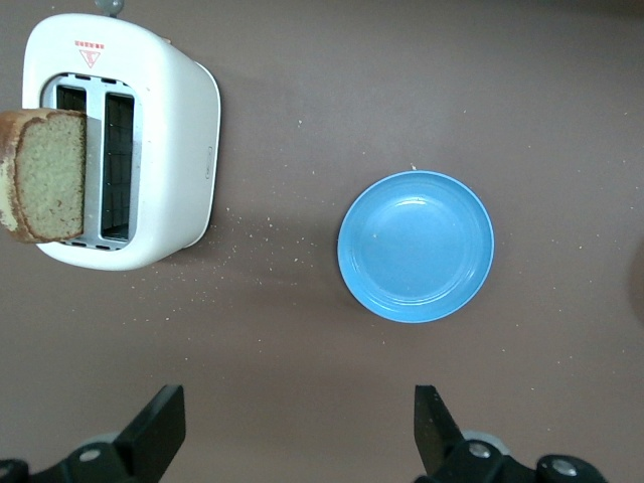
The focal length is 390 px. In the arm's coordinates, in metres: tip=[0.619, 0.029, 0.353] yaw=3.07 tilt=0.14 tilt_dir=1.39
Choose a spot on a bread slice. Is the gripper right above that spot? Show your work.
Bread slice: pixel (41, 140)
Spot straight below the gripper: (321, 232)
Gap right in the image: about -0.205 m
Gap up in the image: about 0.113 m
Image right, in the arm's axes = (cos(yaw), sin(yaw)) = (cos(3.07), sin(3.07)) = (-0.997, 0.072)
Image up, in the arm's axes = (-sin(yaw), cos(yaw)) = (-0.072, -0.997)
Move = gap right * image right + gap up * image up = -0.205 * (-0.997, 0.072) + 0.113 * (-0.072, -0.997) = (0.196, -0.127) m
Goal = tip + move = (0.619, 0.029) + (0.196, -0.127) = (0.815, -0.098) m
Distance to move = sqrt(0.196^2 + (-0.127)^2) = 0.234 m
Lined up (within 0.02 m)? 0.234 >= 0.02, so no
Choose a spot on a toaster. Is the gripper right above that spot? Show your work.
Toaster: pixel (151, 103)
Spot straight below the gripper: (321, 232)
Gap right in the image: about -0.138 m
Gap up in the image: about 0.144 m
Image right, in the arm's axes = (cos(yaw), sin(yaw)) = (cos(3.07), sin(3.07)) = (-0.997, 0.072)
Image up, in the arm's axes = (-sin(yaw), cos(yaw)) = (-0.072, -0.997)
Move = gap right * image right + gap up * image up = -0.138 * (-0.997, 0.072) + 0.144 * (-0.072, -0.997) = (0.127, -0.154) m
Goal = tip + move = (0.619, 0.029) + (0.127, -0.154) = (0.746, -0.125) m
Distance to move = sqrt(0.127^2 + (-0.154)^2) = 0.200 m
Lined up (within 0.02 m)? 0.200 >= 0.02, so no
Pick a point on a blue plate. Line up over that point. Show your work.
Blue plate: pixel (417, 238)
Spot straight below the gripper: (321, 232)
Gap right in the image: about 0.125 m
Gap up in the image: about -0.010 m
Image right, in the arm's axes = (cos(yaw), sin(yaw)) = (cos(3.07), sin(3.07)) = (-0.997, 0.072)
Image up, in the arm's axes = (-sin(yaw), cos(yaw)) = (-0.072, -0.997)
Move = gap right * image right + gap up * image up = 0.125 * (-0.997, 0.072) + (-0.010) * (-0.072, -0.997) = (-0.124, 0.019) m
Goal = tip + move = (0.619, 0.029) + (-0.124, 0.019) = (0.495, 0.048) m
Distance to move = sqrt((-0.124)^2 + 0.019^2) = 0.125 m
Lined up to begin with (within 0.02 m)? 0.125 >= 0.02, so no
